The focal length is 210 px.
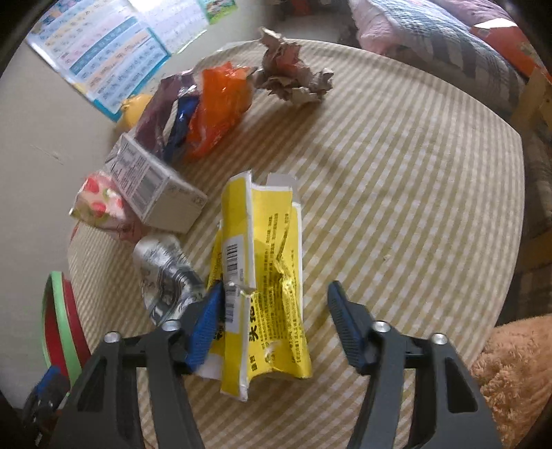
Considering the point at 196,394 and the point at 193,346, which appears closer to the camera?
the point at 193,346

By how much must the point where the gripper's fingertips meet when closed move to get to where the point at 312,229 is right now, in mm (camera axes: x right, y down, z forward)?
(23, -39, 13)

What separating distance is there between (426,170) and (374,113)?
7.2 cm

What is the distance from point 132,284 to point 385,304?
0.723ft

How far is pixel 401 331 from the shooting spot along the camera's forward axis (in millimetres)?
106

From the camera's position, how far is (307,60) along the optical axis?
0.680 feet

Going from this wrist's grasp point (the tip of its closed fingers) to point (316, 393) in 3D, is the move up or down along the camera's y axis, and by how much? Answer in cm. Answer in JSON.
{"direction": "down", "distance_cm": 6.7}

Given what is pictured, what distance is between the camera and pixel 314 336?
12.0 cm

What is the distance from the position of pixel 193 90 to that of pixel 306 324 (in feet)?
0.714

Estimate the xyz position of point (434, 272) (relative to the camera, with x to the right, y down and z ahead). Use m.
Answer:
(0.104, 0.026, 0.109)

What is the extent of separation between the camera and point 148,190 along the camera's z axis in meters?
0.124

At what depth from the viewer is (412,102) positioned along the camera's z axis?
0.150 m

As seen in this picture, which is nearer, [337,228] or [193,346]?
[193,346]

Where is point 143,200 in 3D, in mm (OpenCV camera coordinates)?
(-91, -22, 124)

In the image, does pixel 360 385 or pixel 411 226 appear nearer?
pixel 360 385

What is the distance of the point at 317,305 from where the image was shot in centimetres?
12.6

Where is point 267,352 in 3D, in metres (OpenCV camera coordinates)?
(-0.004, 0.059, 0.092)

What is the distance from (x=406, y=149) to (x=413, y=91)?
3.74 inches

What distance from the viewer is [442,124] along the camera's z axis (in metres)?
0.135

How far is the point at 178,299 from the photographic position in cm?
11.8

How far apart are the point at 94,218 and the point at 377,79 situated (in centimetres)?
29.9

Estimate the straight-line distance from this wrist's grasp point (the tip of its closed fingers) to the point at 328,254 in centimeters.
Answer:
4.0

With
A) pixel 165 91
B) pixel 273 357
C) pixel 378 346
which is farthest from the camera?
pixel 165 91

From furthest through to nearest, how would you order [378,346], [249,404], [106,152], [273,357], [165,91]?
[106,152] > [165,91] > [249,404] > [273,357] > [378,346]

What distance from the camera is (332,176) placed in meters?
0.150

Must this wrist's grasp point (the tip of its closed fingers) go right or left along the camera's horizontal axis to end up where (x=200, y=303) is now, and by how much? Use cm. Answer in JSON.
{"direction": "left", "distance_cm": 3.7}

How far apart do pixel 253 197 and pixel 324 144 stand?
9.1 centimetres
